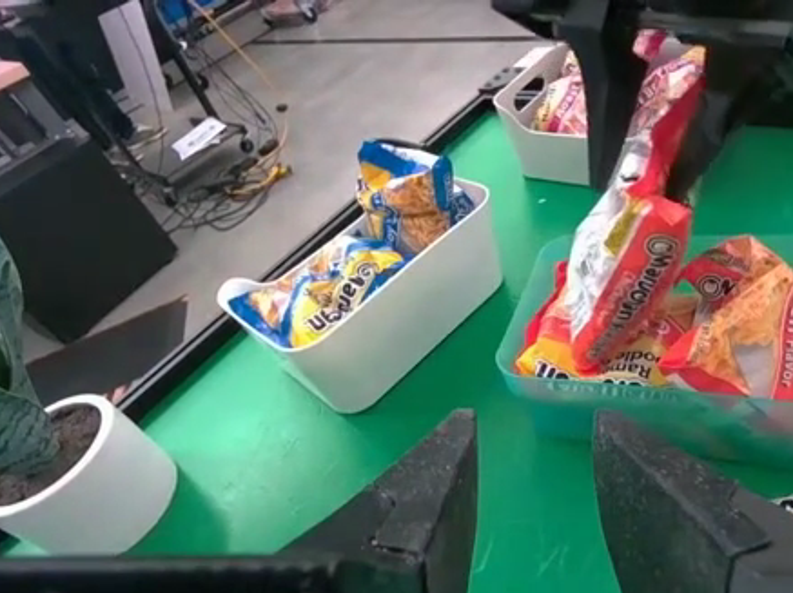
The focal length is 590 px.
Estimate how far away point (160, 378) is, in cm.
51.1
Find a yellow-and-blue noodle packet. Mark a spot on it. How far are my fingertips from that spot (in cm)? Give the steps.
Where the fingertips would meet: pixel (536, 434), depth ≈ 11.0 cm
Yellow-and-blue noodle packet: pixel (298, 307), depth ≈ 41.1 cm
Forward = object depth - fingertip depth = 41.1 - 11.0 = 30.1 cm
Right of the fingertips ≈ -13.9 cm
Down from the fingertips ≈ -3.6 cm
Total distance = √(forward² + right² + down²) = √(30.1² + (-13.9)² + (-3.6)²) = 33.3 cm
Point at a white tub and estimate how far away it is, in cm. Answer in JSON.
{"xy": [354, 363], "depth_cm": 40.2}
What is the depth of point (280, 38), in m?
4.782
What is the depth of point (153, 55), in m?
3.205
